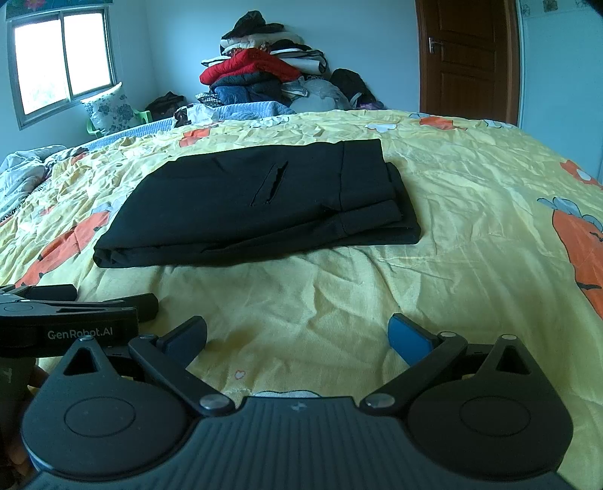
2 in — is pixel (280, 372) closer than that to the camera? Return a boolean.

False

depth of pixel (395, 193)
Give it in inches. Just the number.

8.7

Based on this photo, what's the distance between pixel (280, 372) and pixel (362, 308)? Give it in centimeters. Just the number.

6.1

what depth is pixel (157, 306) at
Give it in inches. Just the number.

6.7

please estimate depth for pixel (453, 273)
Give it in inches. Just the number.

6.8

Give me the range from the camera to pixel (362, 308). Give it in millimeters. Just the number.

160

